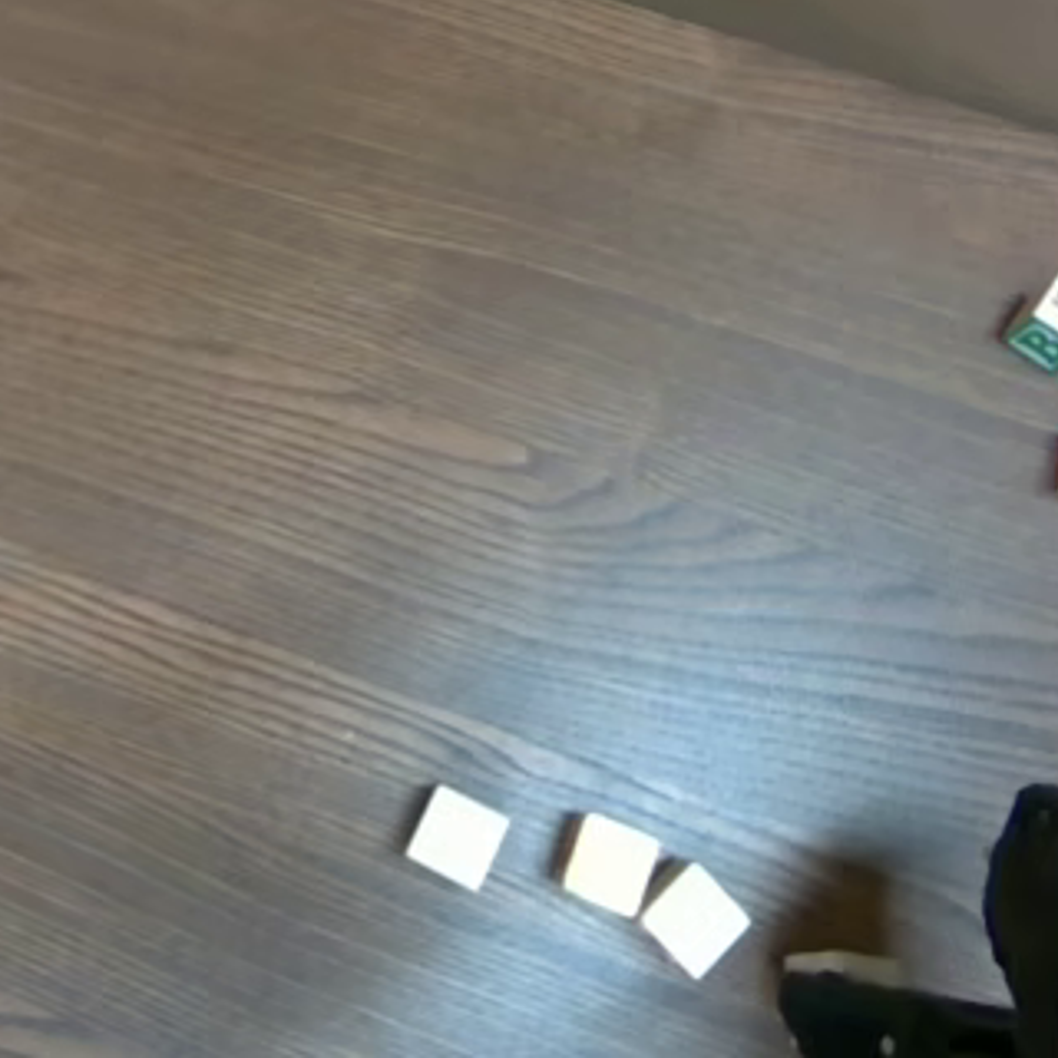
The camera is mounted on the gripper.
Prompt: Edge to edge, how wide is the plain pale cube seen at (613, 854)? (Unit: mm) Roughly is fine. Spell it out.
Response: thirty-two millimetres

